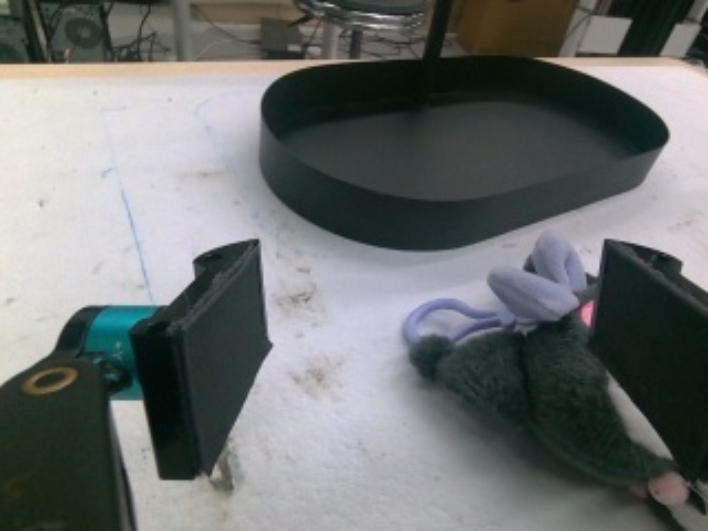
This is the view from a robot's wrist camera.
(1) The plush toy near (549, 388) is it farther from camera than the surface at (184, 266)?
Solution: No
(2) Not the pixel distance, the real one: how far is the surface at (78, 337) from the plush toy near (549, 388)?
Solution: Roughly 122 mm
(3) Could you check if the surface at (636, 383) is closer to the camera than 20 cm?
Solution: Yes
